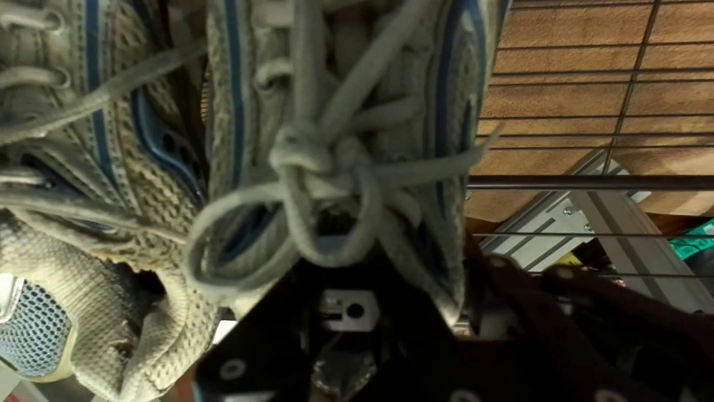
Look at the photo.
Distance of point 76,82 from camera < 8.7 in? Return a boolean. True
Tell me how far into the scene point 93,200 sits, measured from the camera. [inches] 4.6 in
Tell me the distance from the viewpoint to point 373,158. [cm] 11.5 cm
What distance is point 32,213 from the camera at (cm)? 11.4 cm
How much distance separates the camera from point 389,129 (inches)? 4.6 in
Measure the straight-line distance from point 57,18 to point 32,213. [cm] 5.5 cm
